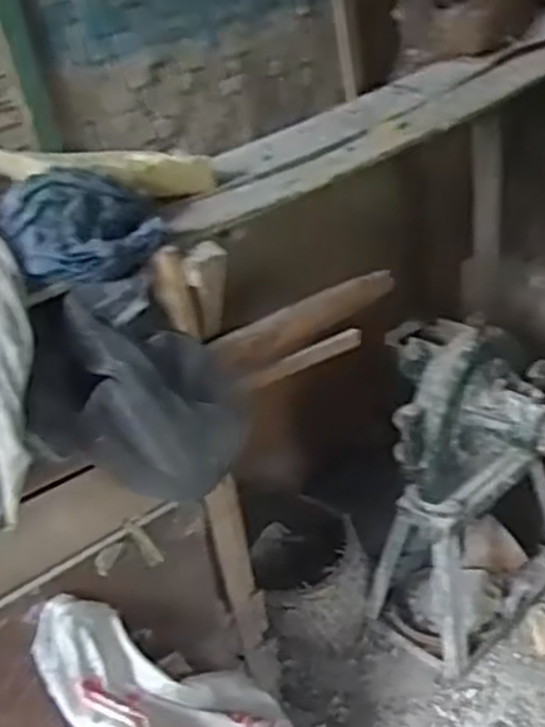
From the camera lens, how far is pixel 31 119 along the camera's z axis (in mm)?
1441

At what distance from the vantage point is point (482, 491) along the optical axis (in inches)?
66.94

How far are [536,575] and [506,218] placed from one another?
97.8 cm

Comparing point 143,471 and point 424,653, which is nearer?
point 143,471

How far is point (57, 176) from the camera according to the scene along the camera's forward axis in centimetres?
124.3

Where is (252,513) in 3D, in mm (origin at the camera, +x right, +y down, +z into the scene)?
(-47, 384, 2026)

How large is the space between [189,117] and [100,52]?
0.236 meters

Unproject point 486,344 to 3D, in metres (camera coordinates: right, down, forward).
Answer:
(0.438, -0.033, 1.647)

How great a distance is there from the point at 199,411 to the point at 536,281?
1404mm

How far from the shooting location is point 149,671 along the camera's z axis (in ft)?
4.160

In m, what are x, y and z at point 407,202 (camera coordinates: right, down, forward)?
(0.354, -0.403, 2.148)

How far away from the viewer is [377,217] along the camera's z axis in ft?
6.843

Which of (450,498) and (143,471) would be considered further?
(450,498)

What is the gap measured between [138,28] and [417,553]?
4.275 feet

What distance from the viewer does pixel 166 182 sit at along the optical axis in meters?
1.388

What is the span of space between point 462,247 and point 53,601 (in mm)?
1609

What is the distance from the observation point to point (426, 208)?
7.246 ft

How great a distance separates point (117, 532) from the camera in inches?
50.85

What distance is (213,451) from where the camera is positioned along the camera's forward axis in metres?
1.201

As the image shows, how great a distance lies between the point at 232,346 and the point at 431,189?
3.617 ft
